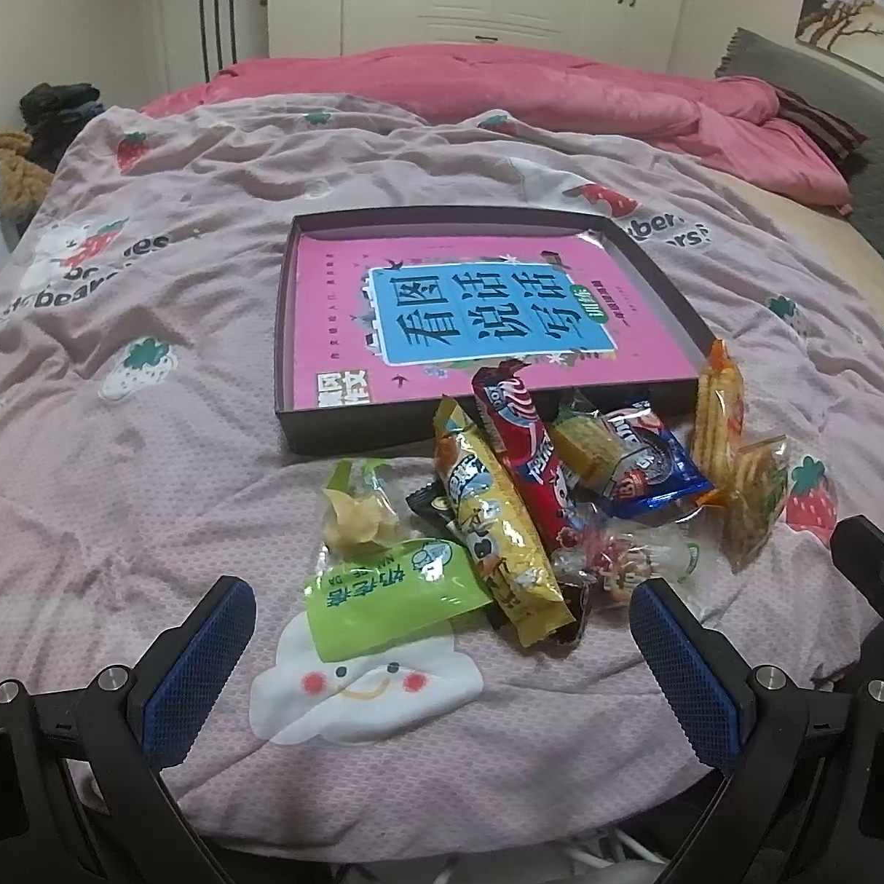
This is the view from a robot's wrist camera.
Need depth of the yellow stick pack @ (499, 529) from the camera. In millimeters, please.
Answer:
184mm
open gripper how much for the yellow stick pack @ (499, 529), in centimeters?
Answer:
3.1cm
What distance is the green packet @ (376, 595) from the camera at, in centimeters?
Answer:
18.5cm
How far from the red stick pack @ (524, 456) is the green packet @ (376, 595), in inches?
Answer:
3.6in
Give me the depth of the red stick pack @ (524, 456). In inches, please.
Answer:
8.0in
